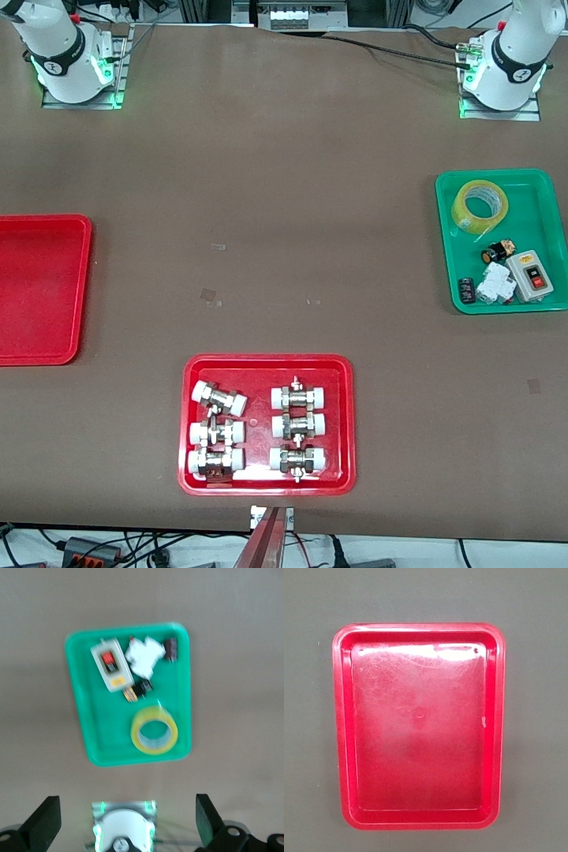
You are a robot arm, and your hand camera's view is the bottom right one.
How wide is the tray at (418, 726) from the gripper's point of view, in inches? Number only. 10.5
How far into the scene is the tray at (418, 726), counting from the camera, in inches? Number only. 21.4
